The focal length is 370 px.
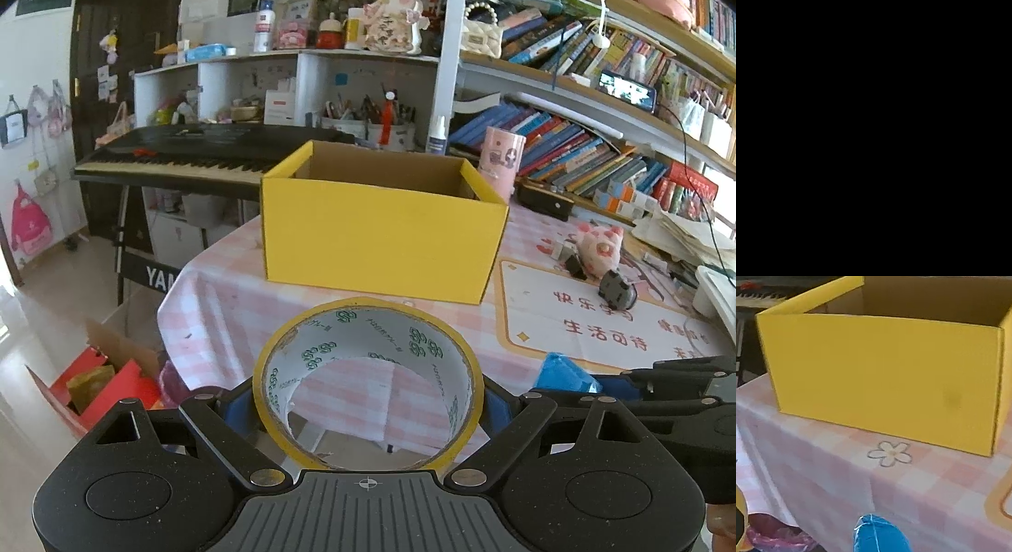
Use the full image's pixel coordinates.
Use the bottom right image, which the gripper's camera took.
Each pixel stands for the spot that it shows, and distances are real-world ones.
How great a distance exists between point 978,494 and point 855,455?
0.378 feet

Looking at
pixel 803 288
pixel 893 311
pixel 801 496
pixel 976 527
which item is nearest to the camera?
pixel 976 527

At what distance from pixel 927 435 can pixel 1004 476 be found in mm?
78

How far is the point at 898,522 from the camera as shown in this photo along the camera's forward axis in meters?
0.311

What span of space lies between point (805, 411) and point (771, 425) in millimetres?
46

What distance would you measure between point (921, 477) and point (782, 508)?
1.017 ft

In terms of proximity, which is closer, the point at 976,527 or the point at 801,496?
the point at 976,527

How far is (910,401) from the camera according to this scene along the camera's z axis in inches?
12.76

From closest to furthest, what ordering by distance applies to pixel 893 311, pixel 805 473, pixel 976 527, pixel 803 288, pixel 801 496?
pixel 976 527
pixel 805 473
pixel 801 496
pixel 893 311
pixel 803 288

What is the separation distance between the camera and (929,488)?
292mm

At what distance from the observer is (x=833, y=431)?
1.220 ft

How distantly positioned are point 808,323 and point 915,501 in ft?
0.594

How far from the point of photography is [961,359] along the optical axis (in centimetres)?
28.0

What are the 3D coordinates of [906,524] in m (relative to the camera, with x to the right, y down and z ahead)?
(0.027, 0.092, 0.305)

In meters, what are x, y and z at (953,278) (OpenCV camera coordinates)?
(0.098, -0.175, 0.452)

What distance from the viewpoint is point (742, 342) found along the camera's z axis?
1378 millimetres

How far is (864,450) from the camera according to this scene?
13.43 inches

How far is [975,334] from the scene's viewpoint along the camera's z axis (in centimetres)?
26.5

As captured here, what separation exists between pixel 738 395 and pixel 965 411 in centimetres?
30.3

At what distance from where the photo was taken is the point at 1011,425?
1.166ft

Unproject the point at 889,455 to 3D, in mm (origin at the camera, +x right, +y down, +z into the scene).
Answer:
(13, 37, 331)

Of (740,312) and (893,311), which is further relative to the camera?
(740,312)
